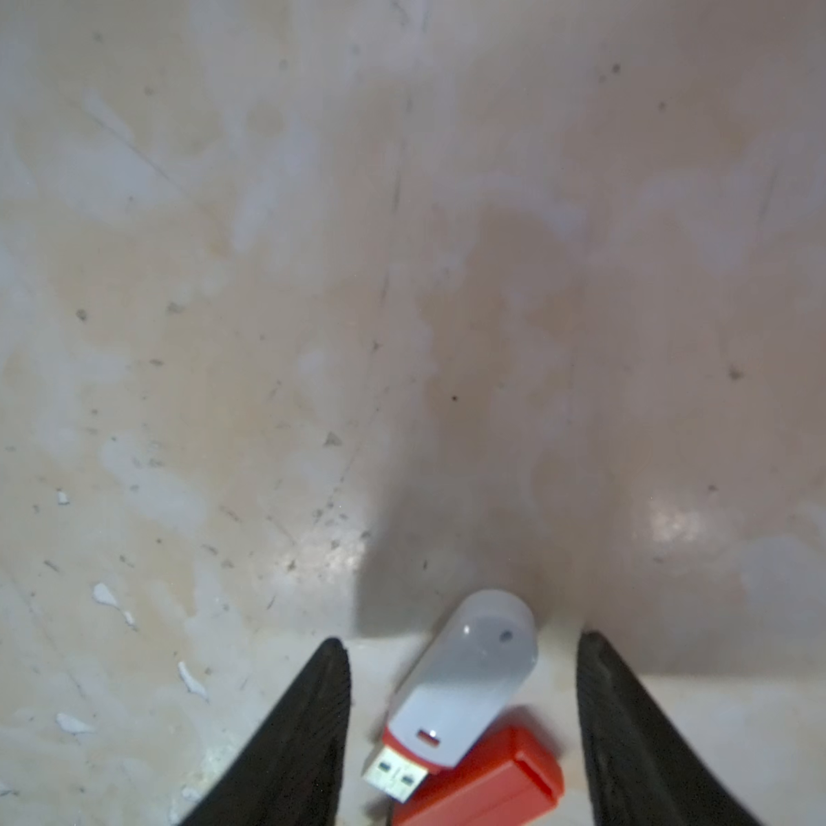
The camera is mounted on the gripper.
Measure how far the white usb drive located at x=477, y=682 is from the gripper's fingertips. It measures 9 millimeters.
